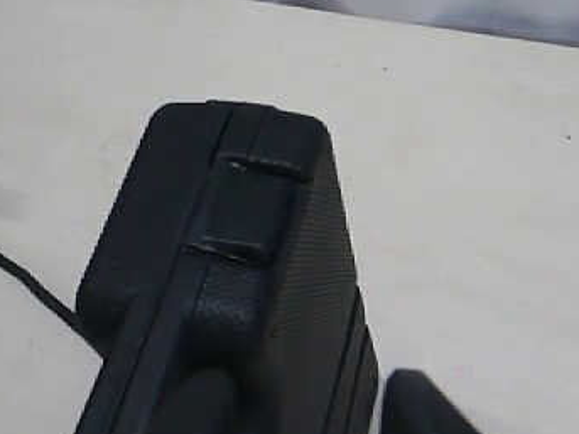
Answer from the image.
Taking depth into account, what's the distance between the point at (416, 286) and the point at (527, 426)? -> 94 mm.
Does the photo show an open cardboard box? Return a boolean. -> False
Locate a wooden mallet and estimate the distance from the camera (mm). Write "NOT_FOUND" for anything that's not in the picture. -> NOT_FOUND
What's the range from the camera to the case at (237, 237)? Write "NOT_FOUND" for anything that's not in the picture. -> 223 mm.
